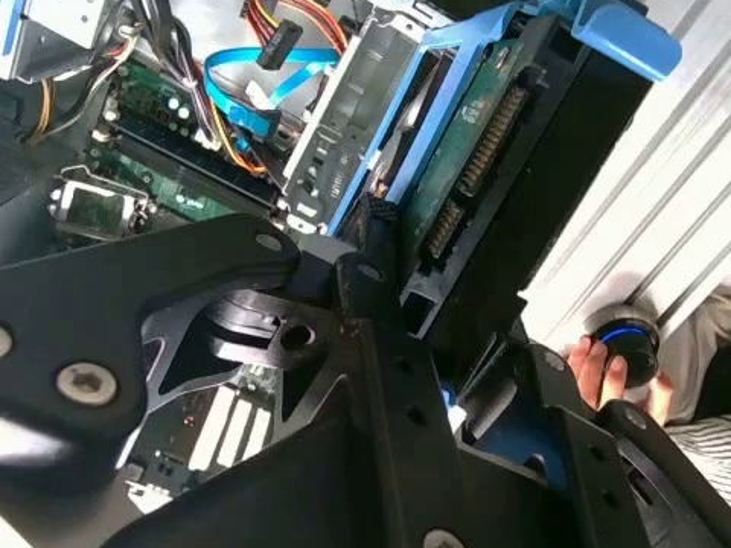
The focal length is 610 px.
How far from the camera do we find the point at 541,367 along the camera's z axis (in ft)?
0.39

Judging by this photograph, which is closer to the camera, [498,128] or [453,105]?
[498,128]

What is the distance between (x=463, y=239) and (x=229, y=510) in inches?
2.83

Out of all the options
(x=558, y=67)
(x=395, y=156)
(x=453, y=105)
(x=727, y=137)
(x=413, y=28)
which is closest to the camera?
(x=558, y=67)

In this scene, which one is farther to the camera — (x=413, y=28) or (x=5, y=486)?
(x=413, y=28)

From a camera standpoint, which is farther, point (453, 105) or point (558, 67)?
point (453, 105)

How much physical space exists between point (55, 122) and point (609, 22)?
47.2 cm

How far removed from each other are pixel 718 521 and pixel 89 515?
3.67 inches

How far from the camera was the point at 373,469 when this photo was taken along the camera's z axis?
0.07m

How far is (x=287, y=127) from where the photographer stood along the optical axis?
430 mm

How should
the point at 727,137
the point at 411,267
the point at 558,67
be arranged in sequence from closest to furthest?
the point at 558,67
the point at 411,267
the point at 727,137

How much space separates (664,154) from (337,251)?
441mm

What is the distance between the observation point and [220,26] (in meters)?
0.46

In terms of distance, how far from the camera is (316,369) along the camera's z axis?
0.11 meters

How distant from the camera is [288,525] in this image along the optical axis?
67 millimetres

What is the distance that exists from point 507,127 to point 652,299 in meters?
0.50

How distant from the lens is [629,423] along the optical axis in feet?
0.37

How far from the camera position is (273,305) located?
0.11 meters

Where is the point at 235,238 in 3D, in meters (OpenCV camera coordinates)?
(-0.022, -0.006, 0.106)

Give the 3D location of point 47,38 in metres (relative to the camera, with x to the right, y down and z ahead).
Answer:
(-0.176, -0.131, 0.343)

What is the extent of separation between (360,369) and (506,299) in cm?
4.4

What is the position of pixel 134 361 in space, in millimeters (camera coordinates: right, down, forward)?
(-28, 11, 74)

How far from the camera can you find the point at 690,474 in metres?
0.10
